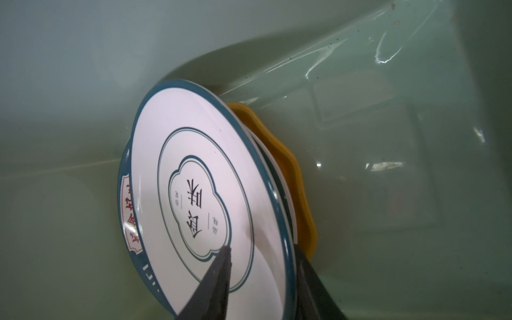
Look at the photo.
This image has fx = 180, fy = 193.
The lettered plate at pixel <128, 221> would end up on which side, right or left, if the picture were turned through 180°? right
If the hand sits mid-frame, which side of it, right or left, has less room to spare because of the lettered plate at pixel <128, 221>? left
Trimming one side off the image so that the bin at pixel <83, 69> stays in, which side goes, the right or left? right
